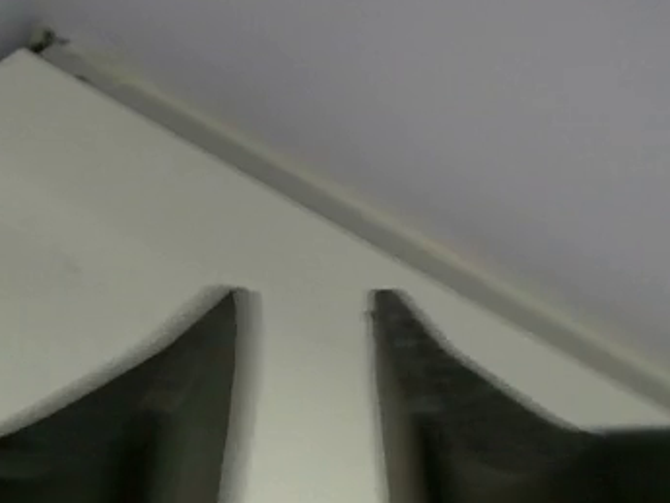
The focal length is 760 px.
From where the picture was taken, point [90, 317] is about 41.6 centimetres away.
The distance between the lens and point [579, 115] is 45.8 centimetres.
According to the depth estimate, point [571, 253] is 52.8 centimetres from the camera.
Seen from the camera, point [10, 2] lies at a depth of 51.2 centimetres.
